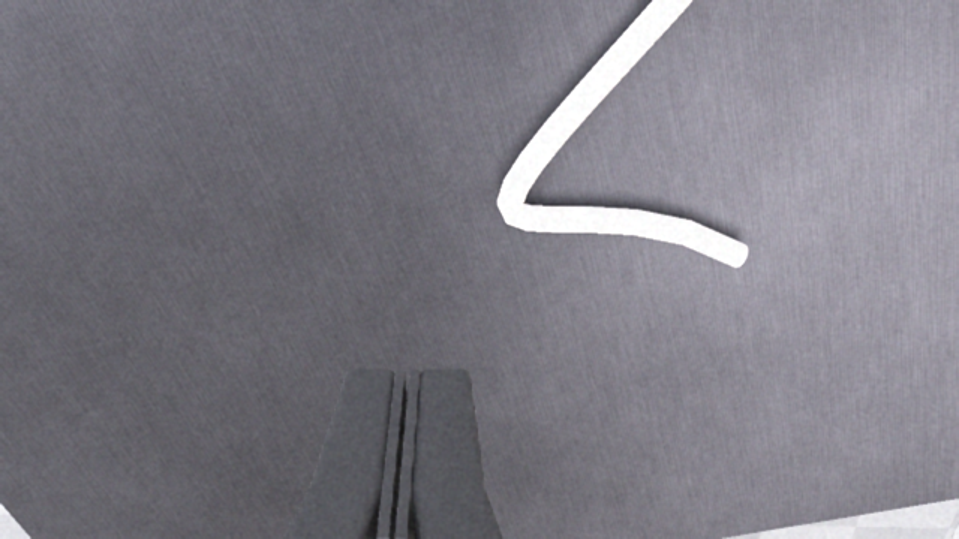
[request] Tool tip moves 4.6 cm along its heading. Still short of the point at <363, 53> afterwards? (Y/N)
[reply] Y
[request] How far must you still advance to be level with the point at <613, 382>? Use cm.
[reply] 9.6 cm ahead.
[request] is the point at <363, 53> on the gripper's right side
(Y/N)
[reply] N
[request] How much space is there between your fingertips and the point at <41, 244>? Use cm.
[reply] The fingertips are 15.1 cm from the point at <41, 244>.
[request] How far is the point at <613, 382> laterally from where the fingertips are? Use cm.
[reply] Should be 4.7 cm to the right.
